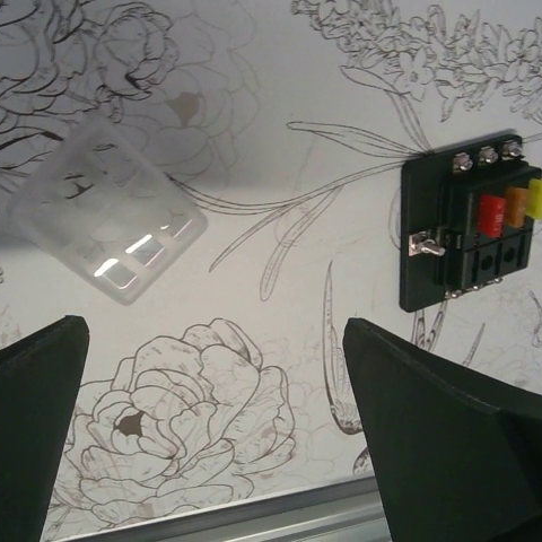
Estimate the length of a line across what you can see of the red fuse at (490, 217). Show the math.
Physical span: about 1.9 cm
Opposite edges: (489, 236), (493, 195)
Span in the image = sqrt((493 - 489)^2 + (236 - 195)^2) = 41 px
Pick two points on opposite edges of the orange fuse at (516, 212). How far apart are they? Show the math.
Physical span: about 1.9 cm
Opposite edges: (516, 188), (516, 227)
Span in the image = 227 - 188 = 39 px
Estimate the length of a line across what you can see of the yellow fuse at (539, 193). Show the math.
Physical span: about 1.9 cm
Opposite edges: (537, 219), (541, 180)
Span in the image = sqrt((541 - 537)^2 + (219 - 180)^2) = 39 px
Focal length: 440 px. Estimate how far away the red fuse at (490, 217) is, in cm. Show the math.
Distance from the camera = focal length * physical span / span in the image = 440 * 1.9 / 41 = 20.4 cm
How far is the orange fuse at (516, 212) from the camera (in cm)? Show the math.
Distance from the camera = focal length * physical span / span in the image = 440 * 1.9 / 39 = 21.4 cm
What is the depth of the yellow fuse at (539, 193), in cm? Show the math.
Distance from the camera = focal length * physical span / span in the image = 440 * 1.9 / 39 = 21.4 cm
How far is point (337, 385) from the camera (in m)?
0.260
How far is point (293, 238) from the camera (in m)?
0.212
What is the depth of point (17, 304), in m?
0.183
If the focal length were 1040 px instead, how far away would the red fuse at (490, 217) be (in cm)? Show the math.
Distance from the camera = focal length * physical span / span in the image = 1040 * 1.9 / 41 = 48.2 cm
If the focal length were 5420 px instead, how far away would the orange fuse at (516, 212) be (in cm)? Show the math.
Distance from the camera = focal length * physical span / span in the image = 5420 * 1.9 / 39 = 264.1 cm
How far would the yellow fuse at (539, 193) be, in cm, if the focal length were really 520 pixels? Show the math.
Distance from the camera = focal length * physical span / span in the image = 520 * 1.9 / 39 = 25.3 cm
